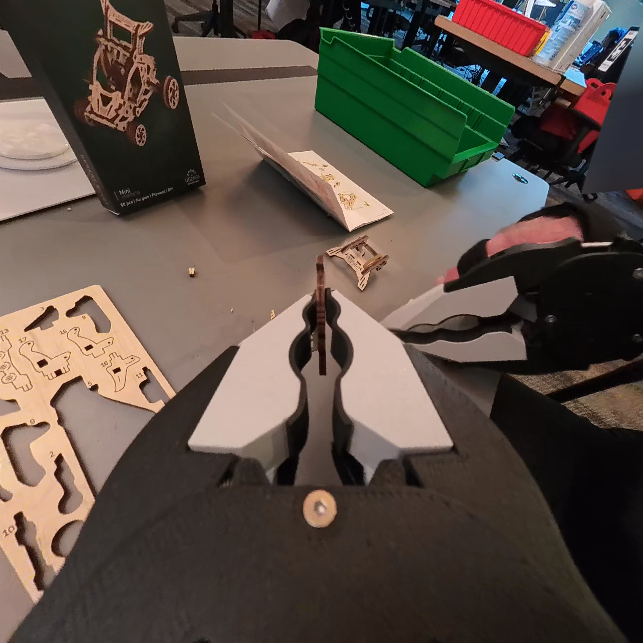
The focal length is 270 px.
Report the point-to-point distance between the spot at (466, 159) and the spot at (550, 532). Give it in cm. Reply in plain English.
=> Around 50.1cm, point to point.
Does the spot at (550, 155) or the spot at (506, 265) sit farther from the camera? Reply in plain English.
=> Probably the spot at (550, 155).
How far does the camera sit from the spot at (450, 261), in cm? Reply in plain English.
=> Close to 33.7cm.
I'd like the distance from the camera to the spot at (236, 88). Give it in cm. Reply in plain English.
=> Somewhere near 45.8cm.
The spot at (466, 159) vs the spot at (550, 532): is the first one farther from the camera? Yes or no?
=> Yes
what is distance of the spot at (91, 310) to the camera
Give it in cm. Reply in plain English.
=> Approximately 18.8cm.
For the log: distance between the spot at (450, 261) and the spot at (91, 310), in cm? Reply in plain English.
=> Looks like 36.0cm.
